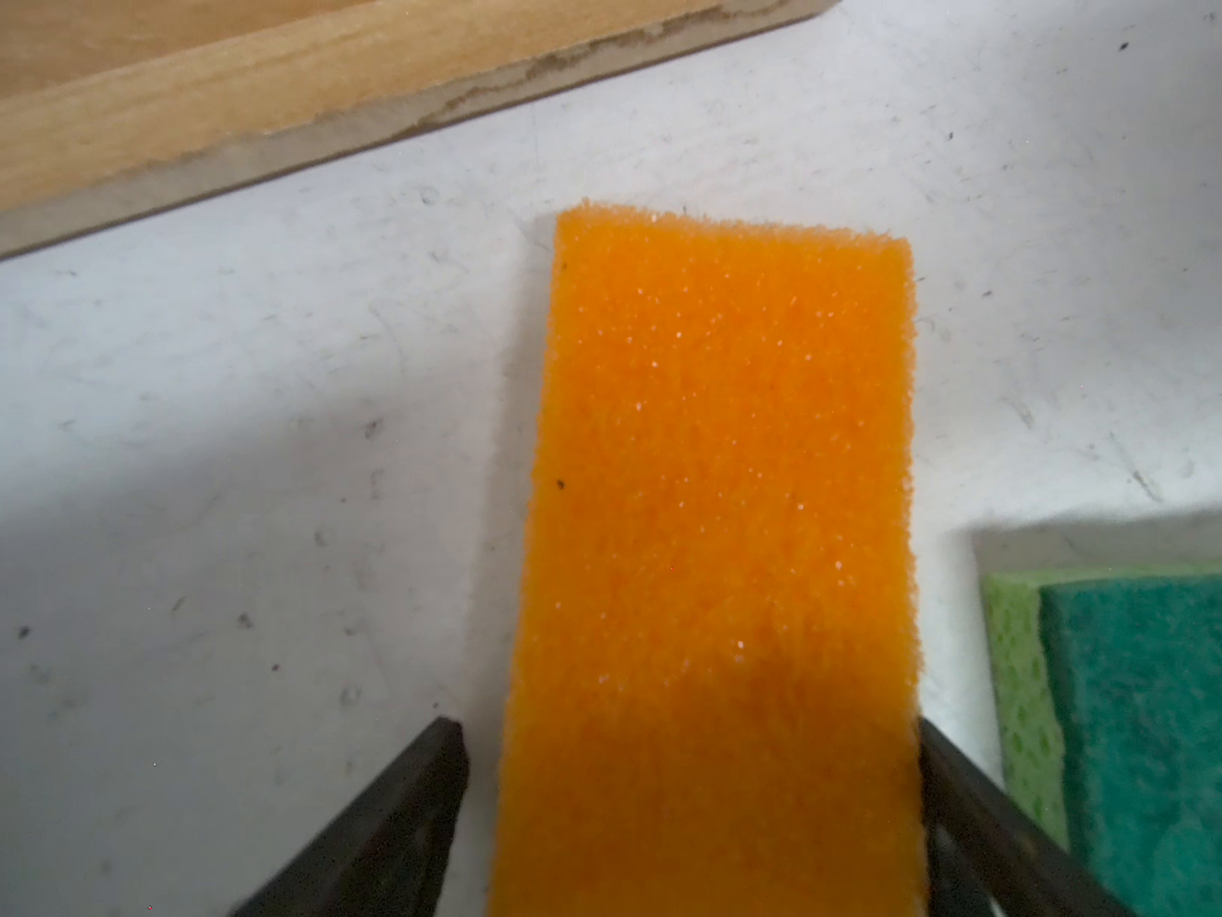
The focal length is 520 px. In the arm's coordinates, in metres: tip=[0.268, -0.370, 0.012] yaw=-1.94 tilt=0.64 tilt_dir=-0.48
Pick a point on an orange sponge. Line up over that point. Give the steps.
Orange sponge: pixel (717, 516)
Going straight down, the gripper lands at: (673, 745)
Gap right in the image ≈ 0.007 m
Gap up in the image ≈ 0.038 m
Image right, in the arm's axes = (cos(yaw), sin(yaw)) = (cos(-1.94), sin(-1.94)) = (-0.361, -0.933)
Image up, in the arm's axes = (-sin(yaw), cos(yaw)) = (0.933, -0.361)
Move = gap right · image right + gap up · image up = 0.007 · (-0.361, -0.933) + 0.038 · (0.933, -0.361) = (0.033, -0.020) m
New position = tip + move = (0.268, -0.370) + (0.033, -0.020) = (0.301, -0.390) m
Length of the move = √(0.033² + (-0.020)²) = 0.039 m
Lined up already (within 0.02 m)? 0.039 ≥ 0.02, so no
